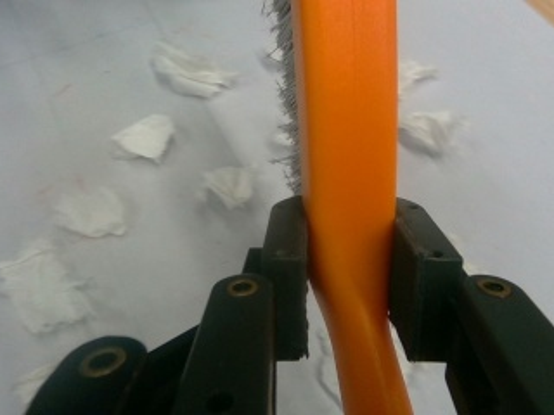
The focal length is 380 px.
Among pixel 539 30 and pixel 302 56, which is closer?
pixel 302 56

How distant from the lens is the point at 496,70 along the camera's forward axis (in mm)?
283

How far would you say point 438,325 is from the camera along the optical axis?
2.94 inches

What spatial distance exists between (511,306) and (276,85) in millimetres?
244

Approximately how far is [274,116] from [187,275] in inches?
4.83

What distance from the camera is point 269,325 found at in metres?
0.06

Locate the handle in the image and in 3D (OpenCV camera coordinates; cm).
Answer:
(348,121), at (1.6, -1.9, 8.2)

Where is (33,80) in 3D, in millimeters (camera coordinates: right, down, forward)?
(-171, -90, 281)

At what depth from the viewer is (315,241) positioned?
3.59 inches

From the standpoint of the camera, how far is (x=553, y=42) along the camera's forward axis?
297 mm

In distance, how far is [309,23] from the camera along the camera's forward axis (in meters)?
0.08

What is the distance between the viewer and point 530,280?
0.21 m

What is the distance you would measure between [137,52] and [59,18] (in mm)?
73

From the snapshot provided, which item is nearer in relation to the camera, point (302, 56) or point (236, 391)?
point (236, 391)

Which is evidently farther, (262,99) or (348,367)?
(262,99)

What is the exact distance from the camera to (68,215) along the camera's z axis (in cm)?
23.5

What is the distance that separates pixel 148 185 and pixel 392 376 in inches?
7.70

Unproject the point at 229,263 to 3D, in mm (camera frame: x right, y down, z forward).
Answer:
(-27, 32, 221)
